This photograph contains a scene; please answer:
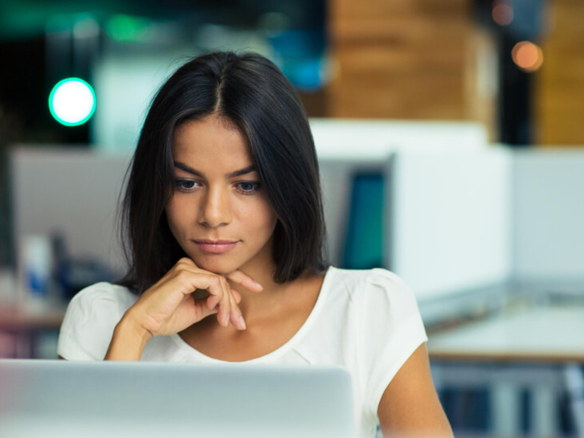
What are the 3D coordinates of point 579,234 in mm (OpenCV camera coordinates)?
(842, 45, 2936)

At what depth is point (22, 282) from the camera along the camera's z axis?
2924mm

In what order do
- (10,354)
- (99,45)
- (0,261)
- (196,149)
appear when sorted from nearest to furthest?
(196,149)
(10,354)
(0,261)
(99,45)

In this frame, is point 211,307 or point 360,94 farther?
point 360,94

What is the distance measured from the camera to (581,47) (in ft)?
20.7

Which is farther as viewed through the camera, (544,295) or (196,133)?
(544,295)

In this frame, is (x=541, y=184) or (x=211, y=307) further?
(x=541, y=184)

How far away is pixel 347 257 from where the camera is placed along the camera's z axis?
260cm

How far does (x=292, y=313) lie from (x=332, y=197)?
1.69 metres

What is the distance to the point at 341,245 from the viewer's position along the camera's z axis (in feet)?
8.87

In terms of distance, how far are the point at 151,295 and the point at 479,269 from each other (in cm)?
180

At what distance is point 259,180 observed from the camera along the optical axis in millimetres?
1037

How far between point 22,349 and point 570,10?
4.62 meters

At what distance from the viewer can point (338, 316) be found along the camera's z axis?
1123 mm

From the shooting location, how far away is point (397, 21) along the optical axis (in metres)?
5.27

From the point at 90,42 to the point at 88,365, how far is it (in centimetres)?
940

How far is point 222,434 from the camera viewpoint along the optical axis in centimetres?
68

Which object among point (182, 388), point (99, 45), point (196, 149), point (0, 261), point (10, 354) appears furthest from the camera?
point (99, 45)

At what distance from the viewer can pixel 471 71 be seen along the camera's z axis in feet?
17.3

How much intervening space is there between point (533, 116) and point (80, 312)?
9.19 meters

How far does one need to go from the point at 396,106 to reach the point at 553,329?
2882 mm

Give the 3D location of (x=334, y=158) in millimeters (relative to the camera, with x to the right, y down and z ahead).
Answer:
(118, -166, 2794)

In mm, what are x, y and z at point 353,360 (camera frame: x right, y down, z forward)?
(67, 153, 1094)
